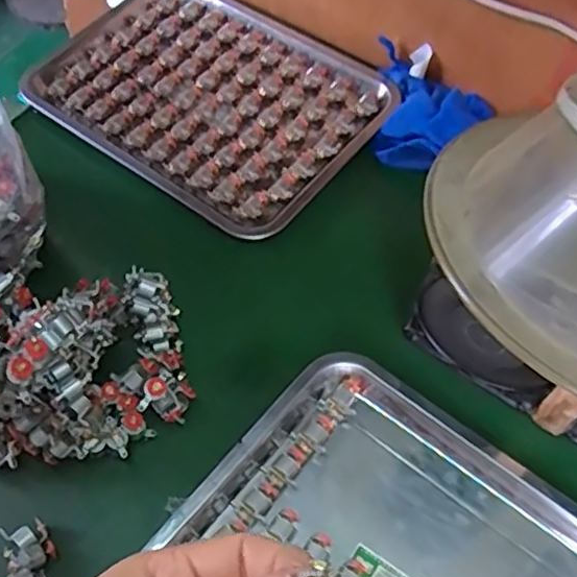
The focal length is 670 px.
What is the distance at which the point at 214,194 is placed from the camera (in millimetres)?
658

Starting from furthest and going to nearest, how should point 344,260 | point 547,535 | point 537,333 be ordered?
point 344,260 → point 547,535 → point 537,333

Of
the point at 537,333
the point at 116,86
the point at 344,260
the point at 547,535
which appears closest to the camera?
the point at 537,333

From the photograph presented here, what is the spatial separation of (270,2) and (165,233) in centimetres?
35.9

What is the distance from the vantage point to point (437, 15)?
0.691 m

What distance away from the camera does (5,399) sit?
18.15 inches

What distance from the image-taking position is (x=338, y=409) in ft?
1.764

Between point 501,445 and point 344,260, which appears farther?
point 344,260

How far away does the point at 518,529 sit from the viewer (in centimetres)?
49.9

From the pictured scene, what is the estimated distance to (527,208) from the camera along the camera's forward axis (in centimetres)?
33.3

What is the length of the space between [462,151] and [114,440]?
12.53 inches

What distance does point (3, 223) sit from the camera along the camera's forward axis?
1.639 ft

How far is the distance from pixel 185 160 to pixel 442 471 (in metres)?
0.386

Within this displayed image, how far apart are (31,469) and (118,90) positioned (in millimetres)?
420

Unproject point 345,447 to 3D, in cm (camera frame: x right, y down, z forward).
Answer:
(4.5, 12.7, 53.0)

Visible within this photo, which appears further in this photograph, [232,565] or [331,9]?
[331,9]

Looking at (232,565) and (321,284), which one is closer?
(232,565)

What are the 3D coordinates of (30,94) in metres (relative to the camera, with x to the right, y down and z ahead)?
(-0.279, -0.209, 0.717)

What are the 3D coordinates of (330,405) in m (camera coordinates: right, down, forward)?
(0.033, 0.095, 0.540)

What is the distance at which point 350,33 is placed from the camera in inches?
30.21

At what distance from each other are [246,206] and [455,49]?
264mm

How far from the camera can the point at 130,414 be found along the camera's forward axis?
50.3 cm

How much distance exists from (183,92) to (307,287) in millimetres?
271
